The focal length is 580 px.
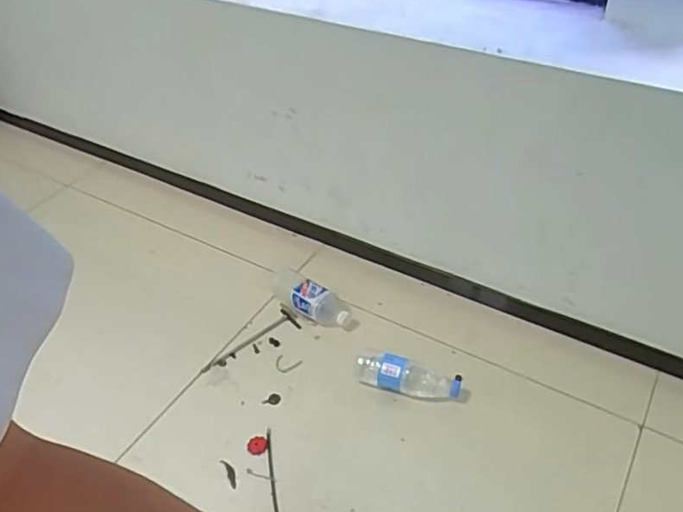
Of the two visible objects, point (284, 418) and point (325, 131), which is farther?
point (325, 131)

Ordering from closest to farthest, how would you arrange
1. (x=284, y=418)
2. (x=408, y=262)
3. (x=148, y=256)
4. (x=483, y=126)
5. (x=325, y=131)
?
(x=483, y=126) → (x=284, y=418) → (x=325, y=131) → (x=408, y=262) → (x=148, y=256)

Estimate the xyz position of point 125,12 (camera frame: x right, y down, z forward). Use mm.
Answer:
(-475, -536, 1327)

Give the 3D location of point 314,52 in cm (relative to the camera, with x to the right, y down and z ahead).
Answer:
(-4.7, -36.3, 105.2)

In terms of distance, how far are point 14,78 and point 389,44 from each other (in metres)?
1.184

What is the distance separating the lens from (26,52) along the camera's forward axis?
61.91 inches

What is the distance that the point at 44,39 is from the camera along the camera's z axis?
1.530 metres

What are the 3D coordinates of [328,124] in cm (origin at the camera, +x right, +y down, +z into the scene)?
(-2.5, -26.9, 119.8)

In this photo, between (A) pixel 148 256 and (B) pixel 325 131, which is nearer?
(B) pixel 325 131

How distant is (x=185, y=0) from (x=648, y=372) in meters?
1.163

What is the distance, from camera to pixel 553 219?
3.546ft

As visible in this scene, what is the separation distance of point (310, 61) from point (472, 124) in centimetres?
32.1

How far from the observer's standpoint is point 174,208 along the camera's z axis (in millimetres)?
1585

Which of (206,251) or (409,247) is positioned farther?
(206,251)

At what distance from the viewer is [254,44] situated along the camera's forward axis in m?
1.142

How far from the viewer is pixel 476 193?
3.742 feet

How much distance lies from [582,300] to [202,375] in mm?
782

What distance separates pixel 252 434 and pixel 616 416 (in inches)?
26.50

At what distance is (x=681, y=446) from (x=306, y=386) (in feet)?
2.270

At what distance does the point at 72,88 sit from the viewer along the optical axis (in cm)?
158.8

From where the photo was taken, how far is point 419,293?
1.325 meters

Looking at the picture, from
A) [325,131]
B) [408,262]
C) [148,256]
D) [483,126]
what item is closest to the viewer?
[483,126]

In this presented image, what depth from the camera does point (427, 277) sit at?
1.339 metres
